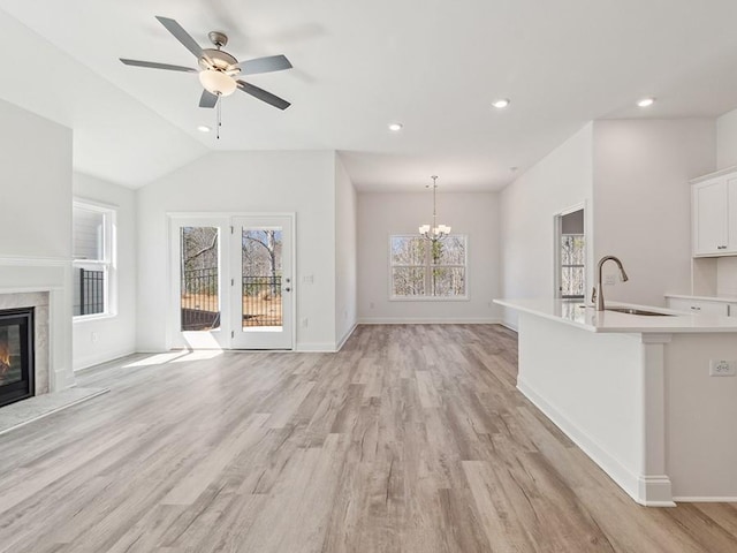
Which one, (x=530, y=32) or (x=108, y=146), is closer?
(x=530, y=32)

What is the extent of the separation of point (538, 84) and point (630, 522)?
3.57 m

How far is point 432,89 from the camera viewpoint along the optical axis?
378cm

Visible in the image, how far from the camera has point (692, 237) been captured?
4.50 metres

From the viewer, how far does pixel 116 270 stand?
17.9ft

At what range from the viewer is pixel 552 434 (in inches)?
108

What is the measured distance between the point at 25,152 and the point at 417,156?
4.73m

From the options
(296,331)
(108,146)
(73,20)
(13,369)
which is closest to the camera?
(73,20)

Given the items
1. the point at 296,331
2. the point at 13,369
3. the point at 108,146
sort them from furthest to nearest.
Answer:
the point at 296,331 → the point at 108,146 → the point at 13,369

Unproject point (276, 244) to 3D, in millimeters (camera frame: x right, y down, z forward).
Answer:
(-1373, -475, 5715)

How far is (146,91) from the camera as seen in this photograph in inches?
153

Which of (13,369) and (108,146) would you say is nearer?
(13,369)

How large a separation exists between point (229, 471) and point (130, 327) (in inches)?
173

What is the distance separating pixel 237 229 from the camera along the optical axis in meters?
5.72

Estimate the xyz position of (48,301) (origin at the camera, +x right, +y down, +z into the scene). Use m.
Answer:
(-3.21, 0.25, 3.82)

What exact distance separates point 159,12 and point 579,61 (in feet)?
10.9

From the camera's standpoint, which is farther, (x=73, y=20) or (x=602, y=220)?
(x=602, y=220)

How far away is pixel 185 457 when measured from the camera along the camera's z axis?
8.04 ft

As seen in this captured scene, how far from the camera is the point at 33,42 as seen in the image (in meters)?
2.94

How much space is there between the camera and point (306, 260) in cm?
566

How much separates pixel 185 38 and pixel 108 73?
160 centimetres

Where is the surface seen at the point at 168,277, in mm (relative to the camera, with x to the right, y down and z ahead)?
(-3022, 9, 5766)

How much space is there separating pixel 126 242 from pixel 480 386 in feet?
17.3
